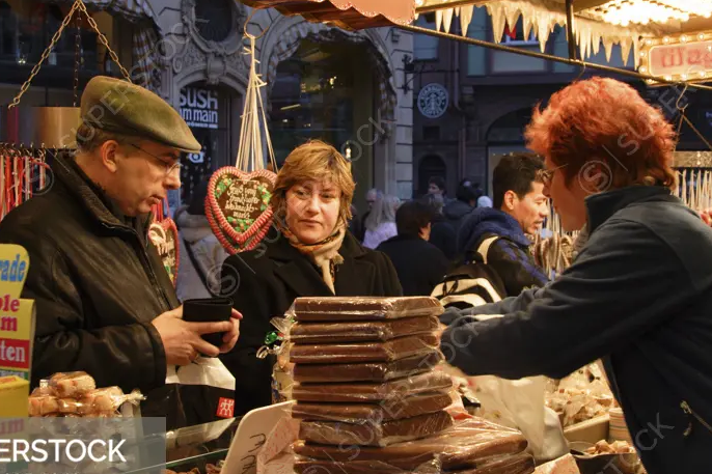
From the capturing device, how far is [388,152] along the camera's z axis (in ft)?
62.0

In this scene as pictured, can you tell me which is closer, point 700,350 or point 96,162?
point 700,350

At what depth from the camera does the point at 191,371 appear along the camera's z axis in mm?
2639

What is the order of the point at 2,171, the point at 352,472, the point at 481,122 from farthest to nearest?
the point at 481,122
the point at 2,171
the point at 352,472

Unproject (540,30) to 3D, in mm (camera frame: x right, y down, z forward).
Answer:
(1147, -1285, 6311)

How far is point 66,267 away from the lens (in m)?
2.76

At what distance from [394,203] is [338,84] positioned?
13.7ft

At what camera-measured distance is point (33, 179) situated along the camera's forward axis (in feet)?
21.3

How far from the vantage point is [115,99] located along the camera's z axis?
2.87 m

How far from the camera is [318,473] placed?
75.9 inches

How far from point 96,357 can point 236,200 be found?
281 cm

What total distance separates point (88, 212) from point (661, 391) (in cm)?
162

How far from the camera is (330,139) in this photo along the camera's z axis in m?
19.1

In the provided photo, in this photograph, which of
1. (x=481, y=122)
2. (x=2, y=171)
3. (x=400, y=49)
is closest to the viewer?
(x=2, y=171)

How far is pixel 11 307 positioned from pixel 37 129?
4.36m

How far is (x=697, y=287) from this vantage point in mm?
2103

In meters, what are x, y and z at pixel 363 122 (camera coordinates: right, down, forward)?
(0.15, -2.13, 19.08)

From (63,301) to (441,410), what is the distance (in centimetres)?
122

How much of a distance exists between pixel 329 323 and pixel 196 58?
1199 centimetres

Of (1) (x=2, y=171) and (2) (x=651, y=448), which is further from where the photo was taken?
(1) (x=2, y=171)

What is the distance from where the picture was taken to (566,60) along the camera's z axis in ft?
17.2

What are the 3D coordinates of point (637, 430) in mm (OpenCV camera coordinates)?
(620, 427, 2231)

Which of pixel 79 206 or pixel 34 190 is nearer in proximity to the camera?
pixel 79 206
